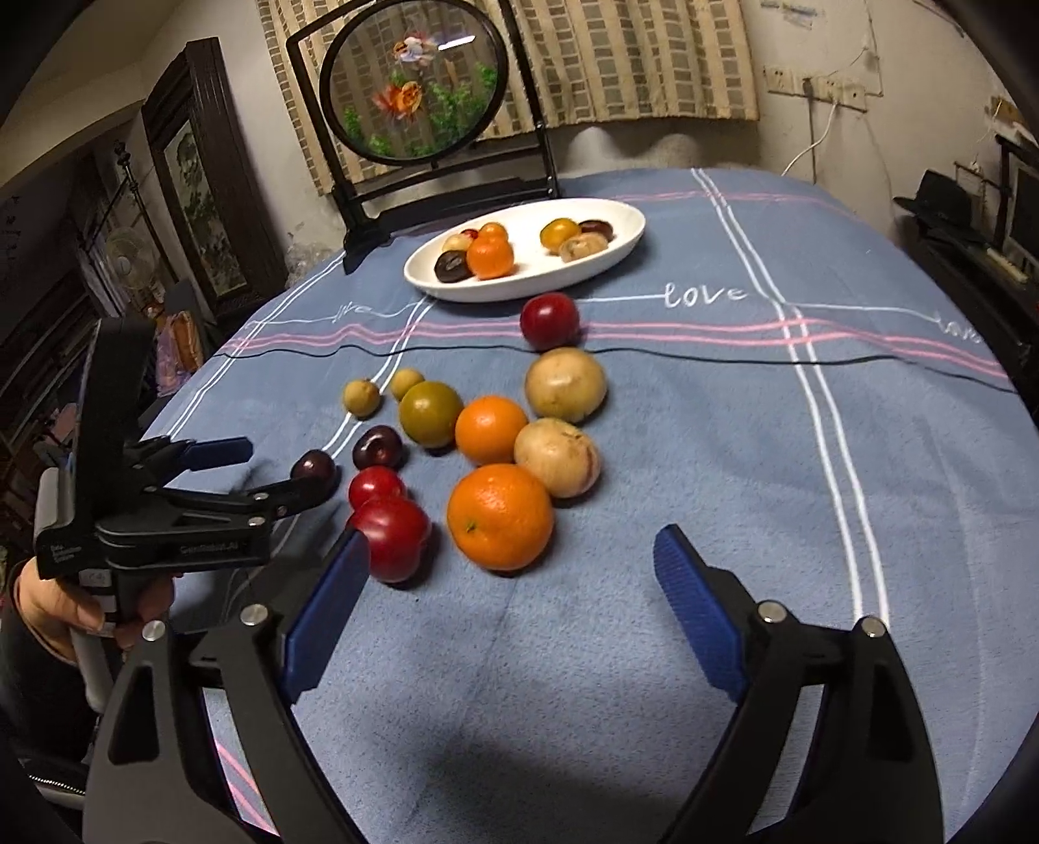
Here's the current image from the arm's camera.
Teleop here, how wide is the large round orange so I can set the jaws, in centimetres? ~4.4 cm.
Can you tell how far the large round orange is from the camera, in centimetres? ~14.7 cm.
